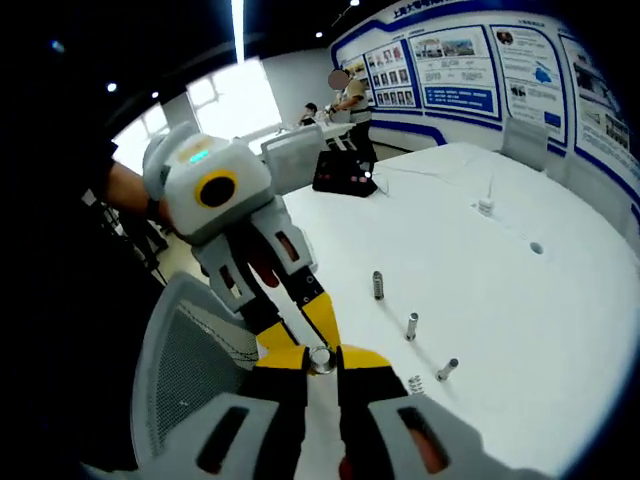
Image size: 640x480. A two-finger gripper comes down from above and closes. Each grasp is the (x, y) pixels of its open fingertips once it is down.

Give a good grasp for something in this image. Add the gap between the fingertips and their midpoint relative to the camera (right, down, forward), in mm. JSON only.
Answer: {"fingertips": [[475, 212], [495, 208]], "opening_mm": 74, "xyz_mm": [405, -92, 405]}

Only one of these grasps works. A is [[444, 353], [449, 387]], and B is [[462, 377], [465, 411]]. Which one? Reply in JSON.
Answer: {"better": "A", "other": "misses"}

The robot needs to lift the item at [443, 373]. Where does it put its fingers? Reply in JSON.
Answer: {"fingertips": [[435, 374], [458, 366]]}

